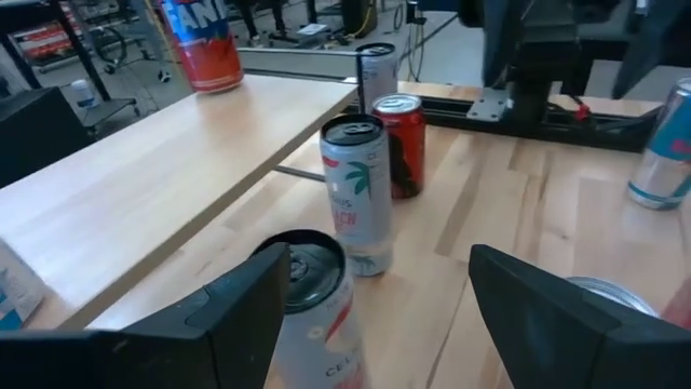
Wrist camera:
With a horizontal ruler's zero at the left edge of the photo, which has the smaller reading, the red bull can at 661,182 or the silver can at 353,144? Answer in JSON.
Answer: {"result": "the silver can"}
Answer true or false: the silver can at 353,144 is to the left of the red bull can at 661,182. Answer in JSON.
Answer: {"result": "true"}
